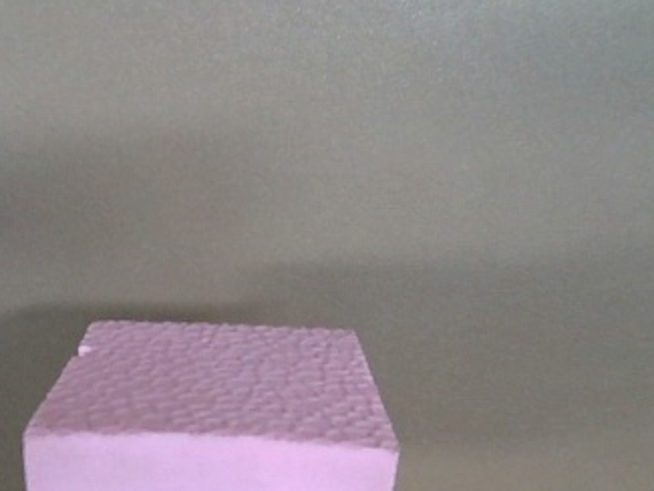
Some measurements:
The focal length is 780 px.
So how far away from us is the point at 514,131 in this picture?
(A) 233 mm
(B) 482 mm
(C) 997 mm
Answer:
(A) 233 mm
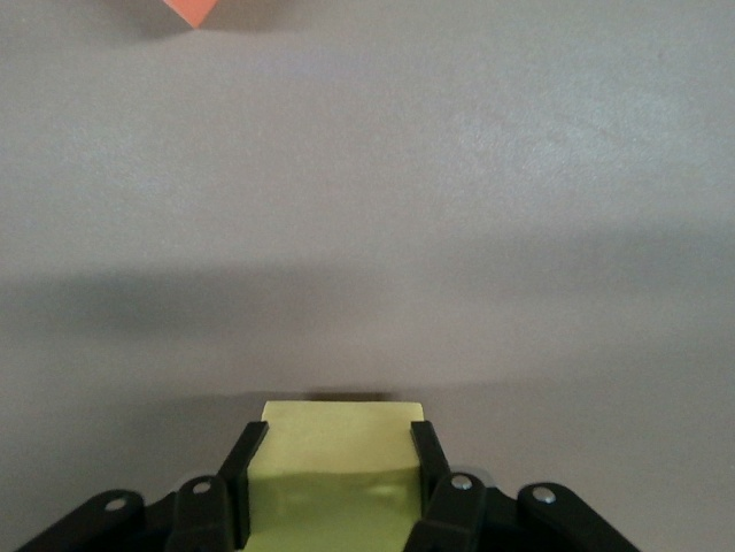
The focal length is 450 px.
So how far away from us is the point at 221,523 in this picture?
(A) 66 mm
(B) 93 mm
Answer:
(B) 93 mm
